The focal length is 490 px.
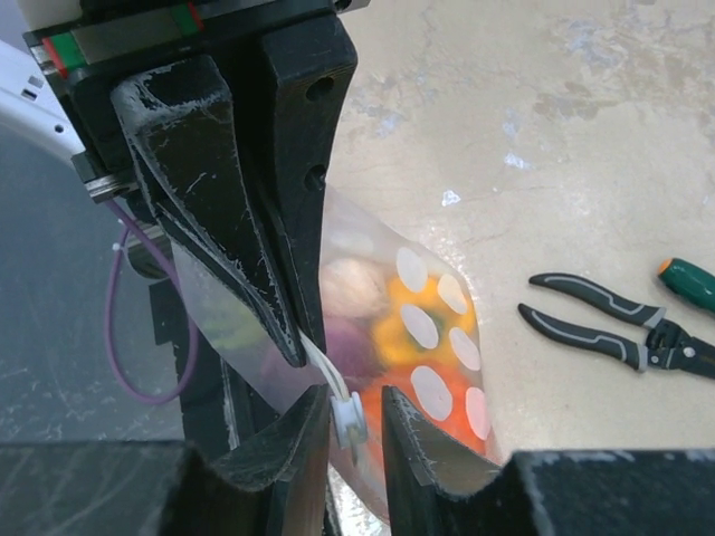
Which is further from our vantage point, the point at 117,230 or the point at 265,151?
the point at 117,230

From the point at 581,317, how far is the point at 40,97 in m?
0.440

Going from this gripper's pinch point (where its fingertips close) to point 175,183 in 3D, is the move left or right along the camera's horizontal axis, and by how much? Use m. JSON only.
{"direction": "left", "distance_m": 0.042}

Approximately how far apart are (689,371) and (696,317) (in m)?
0.045

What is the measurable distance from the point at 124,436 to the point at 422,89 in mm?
453

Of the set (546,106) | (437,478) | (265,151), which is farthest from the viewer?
(546,106)

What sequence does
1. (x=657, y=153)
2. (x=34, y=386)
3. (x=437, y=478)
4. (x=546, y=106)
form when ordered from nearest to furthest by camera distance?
(x=437, y=478)
(x=657, y=153)
(x=546, y=106)
(x=34, y=386)

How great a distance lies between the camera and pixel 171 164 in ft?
0.359

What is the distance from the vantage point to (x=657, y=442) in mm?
356

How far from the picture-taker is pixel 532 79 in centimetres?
48.1

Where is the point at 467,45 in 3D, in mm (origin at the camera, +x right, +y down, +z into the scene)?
(116, -236, 513)

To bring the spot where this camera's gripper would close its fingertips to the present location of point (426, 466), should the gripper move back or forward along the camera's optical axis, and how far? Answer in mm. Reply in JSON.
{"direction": "back", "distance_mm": 69}

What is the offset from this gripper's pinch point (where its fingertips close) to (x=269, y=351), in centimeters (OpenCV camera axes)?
(-4.6, 0.7, 11.6)

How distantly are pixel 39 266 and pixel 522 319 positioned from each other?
0.521 m

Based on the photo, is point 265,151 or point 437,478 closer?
point 437,478

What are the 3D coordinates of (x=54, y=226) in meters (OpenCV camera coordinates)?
(-0.352, -0.049, 0.561)

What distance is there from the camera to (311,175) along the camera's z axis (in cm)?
14.0

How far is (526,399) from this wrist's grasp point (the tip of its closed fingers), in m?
0.286

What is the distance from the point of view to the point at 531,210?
43.8 cm

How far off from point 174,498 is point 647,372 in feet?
1.381

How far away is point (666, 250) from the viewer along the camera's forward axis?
0.398 meters

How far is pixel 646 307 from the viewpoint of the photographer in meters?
0.378

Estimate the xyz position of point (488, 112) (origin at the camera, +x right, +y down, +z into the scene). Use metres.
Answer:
(0.130, -0.155, 0.481)

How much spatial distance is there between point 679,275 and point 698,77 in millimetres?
206

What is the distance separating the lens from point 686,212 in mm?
404

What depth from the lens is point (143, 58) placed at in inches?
3.75
